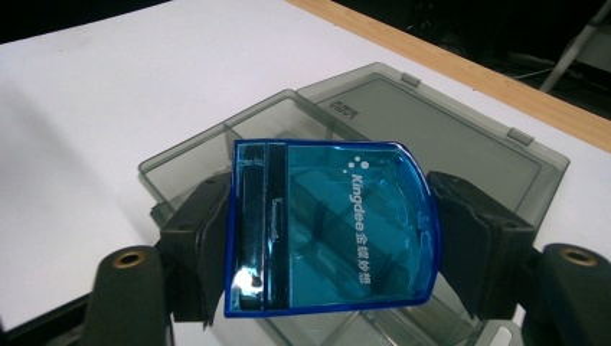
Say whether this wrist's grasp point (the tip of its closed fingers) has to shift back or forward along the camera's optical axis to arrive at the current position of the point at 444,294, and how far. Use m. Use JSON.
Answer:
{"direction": "forward", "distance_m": 0.080}

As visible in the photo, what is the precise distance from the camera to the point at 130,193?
0.23m

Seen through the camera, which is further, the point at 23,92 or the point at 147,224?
the point at 23,92

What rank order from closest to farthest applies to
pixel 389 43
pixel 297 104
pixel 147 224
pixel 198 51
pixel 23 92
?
pixel 147 224 → pixel 297 104 → pixel 23 92 → pixel 198 51 → pixel 389 43

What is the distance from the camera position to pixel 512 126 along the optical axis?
30.4cm

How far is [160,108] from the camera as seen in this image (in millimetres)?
293

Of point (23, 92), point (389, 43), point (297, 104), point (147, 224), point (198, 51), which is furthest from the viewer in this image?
point (389, 43)

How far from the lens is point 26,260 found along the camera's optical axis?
192 millimetres

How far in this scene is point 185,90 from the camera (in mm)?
314

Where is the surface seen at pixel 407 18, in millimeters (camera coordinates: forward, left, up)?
(1376, -451, 684)

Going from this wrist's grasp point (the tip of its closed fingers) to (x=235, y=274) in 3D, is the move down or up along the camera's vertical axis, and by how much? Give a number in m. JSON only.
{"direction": "down", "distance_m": 0.017}

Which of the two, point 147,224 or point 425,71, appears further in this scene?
point 425,71

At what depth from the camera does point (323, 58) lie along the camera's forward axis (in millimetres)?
369

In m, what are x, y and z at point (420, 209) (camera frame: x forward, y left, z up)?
(0.080, -0.030, -0.009)

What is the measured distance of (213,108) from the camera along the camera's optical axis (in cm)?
29.8

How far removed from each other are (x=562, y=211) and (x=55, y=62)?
496mm

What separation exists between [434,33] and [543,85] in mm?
629

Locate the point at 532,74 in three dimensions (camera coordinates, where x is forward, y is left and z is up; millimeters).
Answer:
(1575, -1153, 500)

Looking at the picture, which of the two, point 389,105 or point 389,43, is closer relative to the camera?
point 389,105

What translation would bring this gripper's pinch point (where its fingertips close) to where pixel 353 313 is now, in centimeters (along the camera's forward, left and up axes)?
(6.9, -2.0, -7.5)

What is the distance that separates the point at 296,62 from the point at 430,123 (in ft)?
0.54

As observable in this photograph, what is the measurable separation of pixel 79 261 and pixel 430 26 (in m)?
1.88

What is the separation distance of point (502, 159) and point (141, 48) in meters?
0.39

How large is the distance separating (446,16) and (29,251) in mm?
2027

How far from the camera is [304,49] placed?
380 millimetres

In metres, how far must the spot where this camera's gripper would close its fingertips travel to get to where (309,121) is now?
0.15

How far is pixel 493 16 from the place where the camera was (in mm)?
1326
